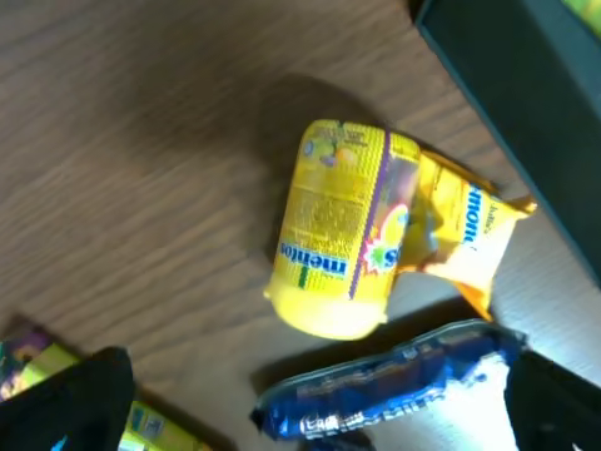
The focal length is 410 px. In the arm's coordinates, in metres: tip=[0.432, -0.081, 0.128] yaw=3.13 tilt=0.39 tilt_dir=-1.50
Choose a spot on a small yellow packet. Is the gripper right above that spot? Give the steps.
Small yellow packet: pixel (461, 223)
Spot straight below the gripper: (319, 292)
Offset right in the picture ≈ 0.065 m
Offset up in the picture ≈ 0.029 m
Picture right, in the arm's axes = (cos(yaw), sin(yaw)) = (cos(3.13), sin(3.13)) = (-1.000, 0.012)
Picture up, in the arm's axes = (-sin(yaw), cos(yaw)) = (-0.012, -1.000)
Move = offset right * picture right + offset up * picture up = 0.065 * (-1.000, 0.012) + 0.029 * (-0.012, -1.000) = (-0.065, -0.028) m
New position = tip + move = (0.432, -0.081) + (-0.065, -0.028) = (0.367, -0.109) m
Length of the move = sqrt((-0.065)^2 + (-0.028)^2) = 0.071 m
Lined up (within 0.02 m)? 0.071 >= 0.02, so no
